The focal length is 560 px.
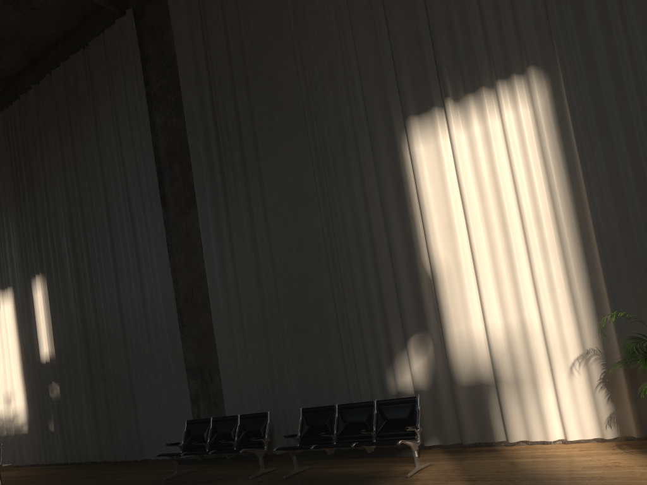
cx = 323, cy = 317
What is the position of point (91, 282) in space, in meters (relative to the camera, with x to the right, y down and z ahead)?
(-4.87, -0.74, 11.68)

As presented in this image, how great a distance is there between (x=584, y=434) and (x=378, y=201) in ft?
13.1

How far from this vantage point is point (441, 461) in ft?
22.1

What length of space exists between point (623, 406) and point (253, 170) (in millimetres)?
6316

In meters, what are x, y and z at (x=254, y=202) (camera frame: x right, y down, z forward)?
(-1.12, -1.88, 9.07)

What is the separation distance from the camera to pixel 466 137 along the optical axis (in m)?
7.04

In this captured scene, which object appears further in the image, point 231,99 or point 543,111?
point 231,99

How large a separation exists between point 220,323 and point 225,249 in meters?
1.26

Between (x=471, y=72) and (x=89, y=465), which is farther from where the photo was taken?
(x=89, y=465)

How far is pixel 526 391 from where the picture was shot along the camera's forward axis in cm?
666

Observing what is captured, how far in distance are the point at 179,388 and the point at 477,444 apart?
5555mm

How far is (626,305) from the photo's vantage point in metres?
6.05

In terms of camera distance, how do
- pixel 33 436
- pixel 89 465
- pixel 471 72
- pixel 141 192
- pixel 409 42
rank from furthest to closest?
1. pixel 33 436
2. pixel 89 465
3. pixel 141 192
4. pixel 409 42
5. pixel 471 72

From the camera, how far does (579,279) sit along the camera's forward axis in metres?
6.28

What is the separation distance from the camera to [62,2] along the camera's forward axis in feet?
36.7

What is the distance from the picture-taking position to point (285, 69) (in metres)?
8.58

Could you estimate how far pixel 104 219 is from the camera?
448 inches

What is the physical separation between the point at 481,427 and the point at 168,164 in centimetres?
736

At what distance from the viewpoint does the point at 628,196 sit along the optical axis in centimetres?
598

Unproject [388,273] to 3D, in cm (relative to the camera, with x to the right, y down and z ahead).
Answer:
(90, -62, 773)

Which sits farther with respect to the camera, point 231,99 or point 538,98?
point 231,99

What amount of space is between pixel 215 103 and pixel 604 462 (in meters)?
7.90

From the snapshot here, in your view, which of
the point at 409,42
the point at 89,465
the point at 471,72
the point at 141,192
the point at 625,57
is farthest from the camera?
the point at 89,465
